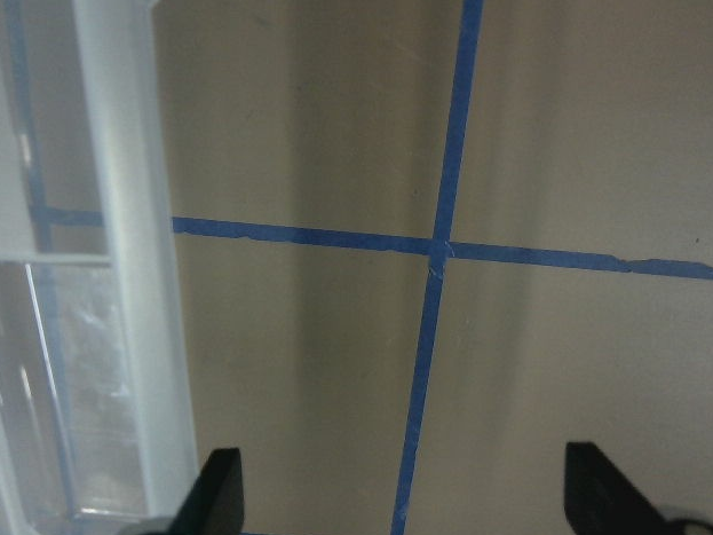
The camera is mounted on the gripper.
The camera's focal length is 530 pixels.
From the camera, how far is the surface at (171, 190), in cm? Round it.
31 cm
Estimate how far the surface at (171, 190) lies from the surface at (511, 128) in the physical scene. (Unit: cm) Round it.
19 cm
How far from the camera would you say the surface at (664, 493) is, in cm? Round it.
37 cm
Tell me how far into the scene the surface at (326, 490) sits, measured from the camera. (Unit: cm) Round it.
38 cm
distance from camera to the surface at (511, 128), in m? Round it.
0.29 m
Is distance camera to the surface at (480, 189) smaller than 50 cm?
Yes
